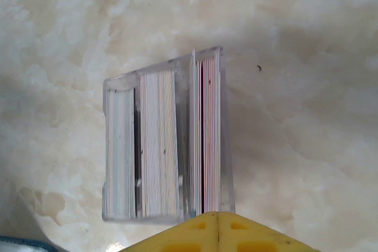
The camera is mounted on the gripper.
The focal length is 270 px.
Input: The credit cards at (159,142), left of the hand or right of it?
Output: Left.
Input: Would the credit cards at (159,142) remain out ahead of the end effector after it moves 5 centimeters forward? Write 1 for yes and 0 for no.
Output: 1
